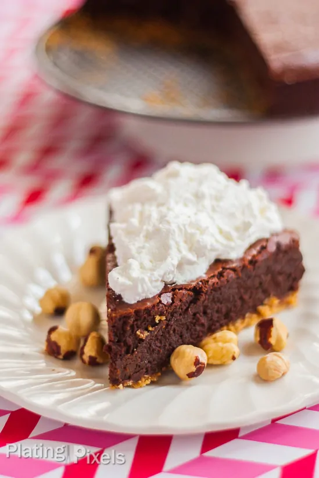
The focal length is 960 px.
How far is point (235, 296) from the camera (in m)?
0.38
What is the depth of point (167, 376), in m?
0.35
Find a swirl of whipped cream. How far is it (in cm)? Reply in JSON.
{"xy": [183, 227], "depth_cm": 36.0}
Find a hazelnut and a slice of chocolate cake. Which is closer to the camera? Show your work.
Hazelnut: pixel (93, 268), depth ≈ 39.8 cm
Slice of chocolate cake: pixel (178, 260), depth ≈ 35.1 cm
Compare the depths: 35.1 < 39.8
Answer: slice of chocolate cake
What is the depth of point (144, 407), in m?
0.33
